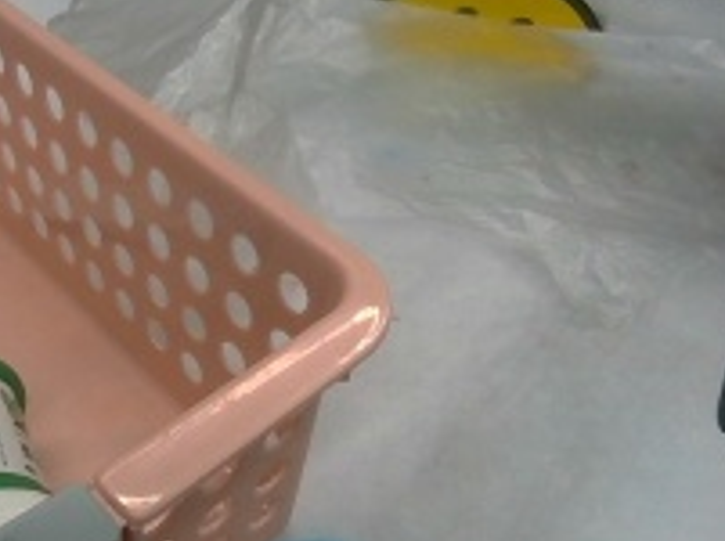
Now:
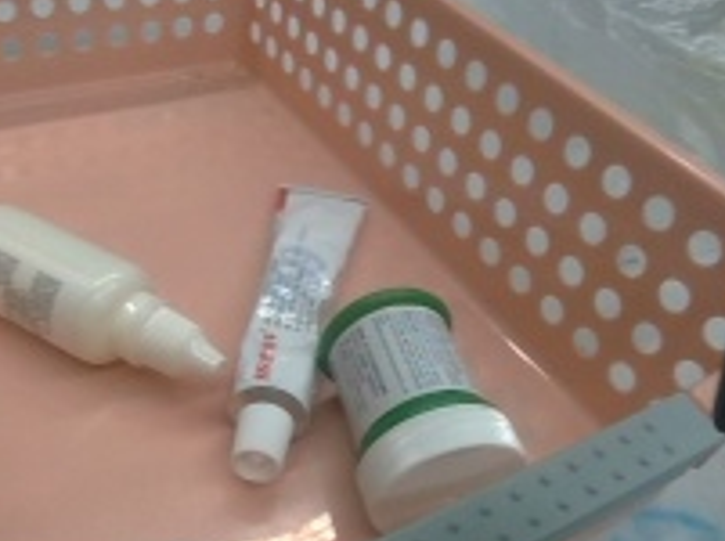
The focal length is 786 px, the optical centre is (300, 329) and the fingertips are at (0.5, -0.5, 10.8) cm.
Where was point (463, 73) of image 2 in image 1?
[16, 80]
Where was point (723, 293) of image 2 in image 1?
[274, 301]
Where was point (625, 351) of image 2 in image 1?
[222, 374]
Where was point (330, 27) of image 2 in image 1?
out of view
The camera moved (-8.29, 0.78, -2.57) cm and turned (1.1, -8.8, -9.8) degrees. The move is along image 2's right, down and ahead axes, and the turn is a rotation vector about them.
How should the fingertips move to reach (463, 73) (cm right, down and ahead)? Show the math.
In image 1: (16, 80)
Lens distortion: small
Without the rotation = (16, 80) rotated by (-1.1, 8.8, 9.8) degrees = (189, 73)
Disparity in x = 189 - 463 = -274 px
Pixels from centre = 189 - 300 = -111 px
Depth = (focal length * move right - pixels from centre * move ahead) / disparity = (786 * (-8.29) - (-111) * (-2.57)) / (-274) = (-6515.94 - 285.27) / (-274) = -6801.21 / (-274) = 24.8 cm
Right of the camera = (x - centre x) * depth / focal length = (463 - 300) * 24.8 / 786 = 5.1 cm
Down from the camera = (y - centre y) * depth / focal length = (73 - 329) * 24.8 / 786 = -8.1 cm
Offset = (right, down, depth) - fingertips = (5.1, -8.1, 24.8) - (0.5, -0.5, 10.8) = (4.6, -7.6, 14.0) cm
If I closed now, would that point be between the fingertips? no
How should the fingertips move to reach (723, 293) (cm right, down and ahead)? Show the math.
In image 1: (274, 301)
Lens distortion: small
Without the rotation = (274, 301) rotated by (-1.1, 8.8, 9.8) degrees = (398, 322)
Disparity in x = 398 - 723 = -325 px
Pixels from centre = 398 - 300 = 98 px
Depth = (focal length * move right - pixels from centre * move ahead) / disparity = (786 * (-8.29) - 98 * (-2.57)) / (-325) = (-6515.94 - (-251.86)) / (-325) = -6264.08 / (-325) = 19.3 cm
Right of the camera = (x - centre x) * depth / focal length = (723 - 300) * 19.3 / 786 = 10.4 cm
Down from the camera = (y - centre y) * depth / focal length = (293 - 329) * 19.3 / 786 = -0.9 cm
Offset = (right, down, depth) - fingertips = (10.4, -0.9, 19.3) - (0.5, -0.5, 10.8) = (9.9, -0.4, 8.5) cm
If I closed now, would that point be between the fingertips? no
